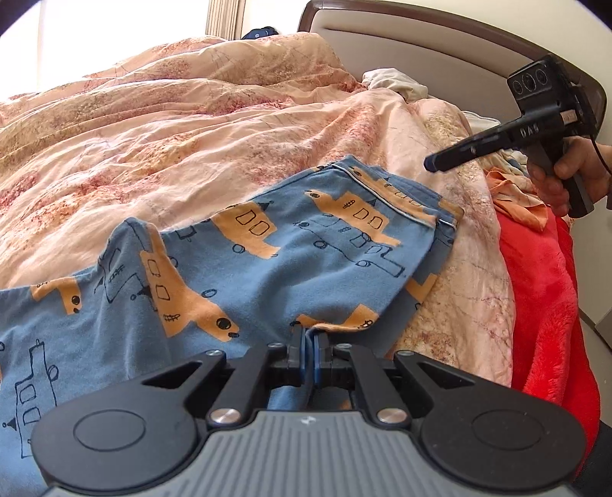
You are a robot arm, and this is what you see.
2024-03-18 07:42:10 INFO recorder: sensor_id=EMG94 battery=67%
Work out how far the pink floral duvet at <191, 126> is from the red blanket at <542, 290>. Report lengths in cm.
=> 57.1 cm.
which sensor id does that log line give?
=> EMG94
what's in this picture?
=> a gripper is held over a bed with a blue car-print cloth lying on a peach and pink duvet, while a hand on the right holds another black device.
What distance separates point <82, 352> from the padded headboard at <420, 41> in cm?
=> 158.9 cm.
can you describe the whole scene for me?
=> it's a bedroom view from a gripper's camera, with its dark jaws at the bottom reaching a blue printed cloth on a bed. the bed has a rumpled peach and pink duvet, a padded headboard behind it and something red and fuzzy hanging at the side. on the right, someone's hand holds a black handheld device pointing toward the bed.
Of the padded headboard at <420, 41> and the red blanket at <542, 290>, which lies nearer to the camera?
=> The red blanket.
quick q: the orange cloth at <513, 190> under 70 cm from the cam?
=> Yes.
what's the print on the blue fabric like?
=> it has cartoonish vehicles on it, some filled in orange and some just drawn in dark outlines.
